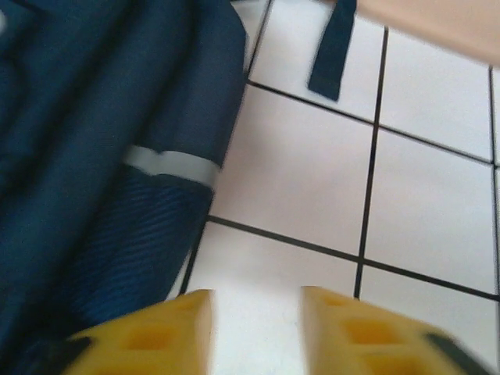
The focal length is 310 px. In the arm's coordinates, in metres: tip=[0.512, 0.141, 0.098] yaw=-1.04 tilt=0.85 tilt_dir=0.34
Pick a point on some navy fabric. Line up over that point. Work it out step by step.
Navy fabric: at (325, 80)
Going straight down, the gripper lands at: (224, 307)
Gap right in the image ~ 0.070 m
Gap up in the image ~ 0.157 m
Image right, in the arm's axes = (cos(yaw), sin(yaw)) = (cos(-1.04), sin(-1.04)) = (0.506, -0.862)
Image up, in the arm's axes = (-sin(yaw), cos(yaw)) = (0.862, 0.506)
Move = gap right * image right + gap up * image up = 0.070 * (0.506, -0.862) + 0.157 * (0.862, 0.506) = (0.171, 0.019) m
New position = tip + move = (0.512, 0.141) + (0.171, 0.019) = (0.683, 0.160) m
Length of the move = sqrt(0.171**2 + 0.019**2) = 0.172 m
Lined up before the move (within 0.02 m)? 0.172 >= 0.02, so no
